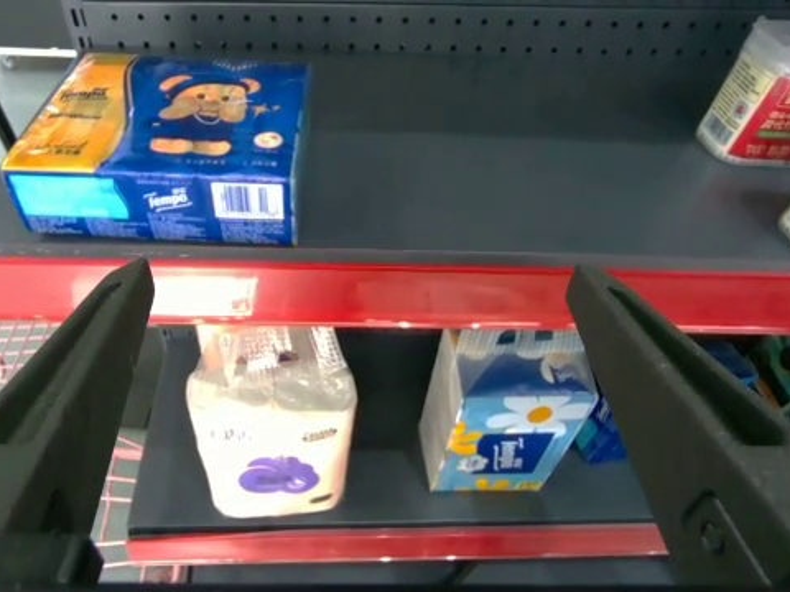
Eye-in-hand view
(1) Width of the tissue box at 153,155 please. Tell me briefly.
Solution: The width across the tissue box at 153,155 works out to 16.7 cm.
